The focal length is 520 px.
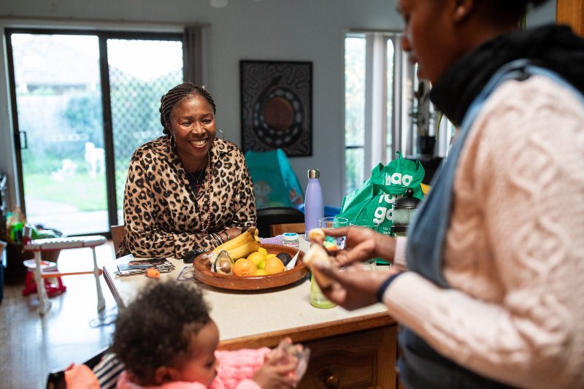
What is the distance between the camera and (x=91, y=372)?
3.81 feet

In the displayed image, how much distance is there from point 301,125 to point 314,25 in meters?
1.21

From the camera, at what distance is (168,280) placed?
3.94ft

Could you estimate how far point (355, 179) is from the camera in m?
7.21

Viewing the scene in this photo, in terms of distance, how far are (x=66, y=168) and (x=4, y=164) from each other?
0.69 meters

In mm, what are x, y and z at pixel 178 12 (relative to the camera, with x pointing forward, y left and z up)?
(5770, 1266, 2035)

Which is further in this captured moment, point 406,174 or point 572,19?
point 406,174

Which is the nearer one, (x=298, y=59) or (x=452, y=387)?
(x=452, y=387)

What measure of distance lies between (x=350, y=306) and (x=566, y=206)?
1.38ft

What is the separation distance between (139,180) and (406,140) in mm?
5219

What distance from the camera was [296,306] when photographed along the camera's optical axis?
150 cm

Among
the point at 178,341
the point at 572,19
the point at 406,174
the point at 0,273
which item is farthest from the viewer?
the point at 0,273

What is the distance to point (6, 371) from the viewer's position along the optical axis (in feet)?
9.80

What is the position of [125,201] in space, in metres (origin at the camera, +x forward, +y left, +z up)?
(2.25, 0.72, -0.03)

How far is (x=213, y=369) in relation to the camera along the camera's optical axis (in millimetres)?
1130

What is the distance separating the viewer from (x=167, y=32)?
5.93 m

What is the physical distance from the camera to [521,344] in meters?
0.61

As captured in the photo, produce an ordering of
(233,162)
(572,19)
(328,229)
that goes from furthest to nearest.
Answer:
(233,162) → (572,19) → (328,229)

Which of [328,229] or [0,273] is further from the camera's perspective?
[0,273]

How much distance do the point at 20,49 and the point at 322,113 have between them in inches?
136

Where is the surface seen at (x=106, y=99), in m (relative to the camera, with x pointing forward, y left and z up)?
(5.82, 2.08, 1.07)

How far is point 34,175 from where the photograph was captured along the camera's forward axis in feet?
19.1

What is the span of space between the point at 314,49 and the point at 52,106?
123 inches
